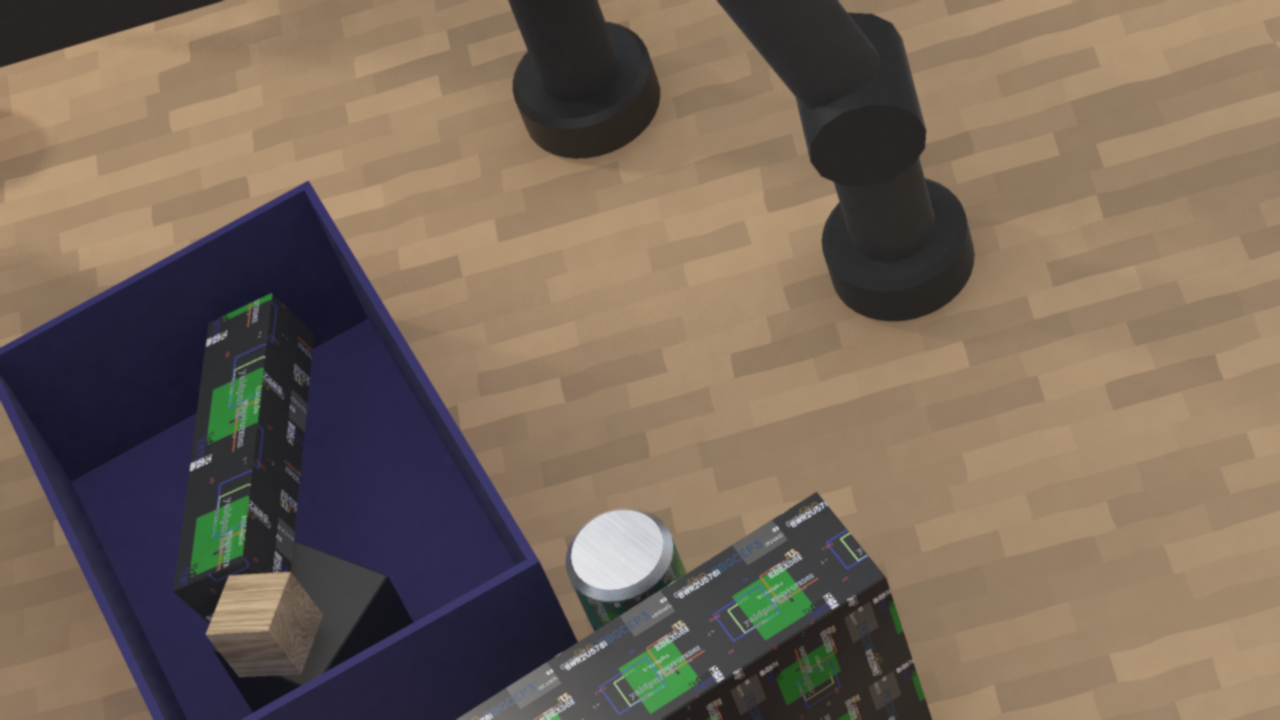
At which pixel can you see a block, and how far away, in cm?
[264, 624], 160.3 cm

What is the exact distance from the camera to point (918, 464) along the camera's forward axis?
5.638ft

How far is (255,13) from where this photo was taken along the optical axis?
2038 millimetres

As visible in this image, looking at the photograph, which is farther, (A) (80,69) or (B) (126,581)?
(A) (80,69)

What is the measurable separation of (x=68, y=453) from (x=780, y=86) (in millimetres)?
458

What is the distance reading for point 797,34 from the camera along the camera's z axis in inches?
63.48

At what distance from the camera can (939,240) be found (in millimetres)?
1759

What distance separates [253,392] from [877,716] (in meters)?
0.38

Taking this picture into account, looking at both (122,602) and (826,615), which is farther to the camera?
(122,602)

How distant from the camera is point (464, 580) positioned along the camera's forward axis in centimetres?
173.9

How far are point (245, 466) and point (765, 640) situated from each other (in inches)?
12.81

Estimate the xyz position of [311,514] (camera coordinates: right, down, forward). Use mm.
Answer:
(-179, 84, 1790)

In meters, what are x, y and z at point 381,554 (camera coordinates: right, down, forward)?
(-0.139, 0.105, 1.762)

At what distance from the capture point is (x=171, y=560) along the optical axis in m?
1.79

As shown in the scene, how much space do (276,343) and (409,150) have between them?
23.1 centimetres

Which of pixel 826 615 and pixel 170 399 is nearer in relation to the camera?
pixel 826 615

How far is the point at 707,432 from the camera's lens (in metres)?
1.76

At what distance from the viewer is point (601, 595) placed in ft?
5.10
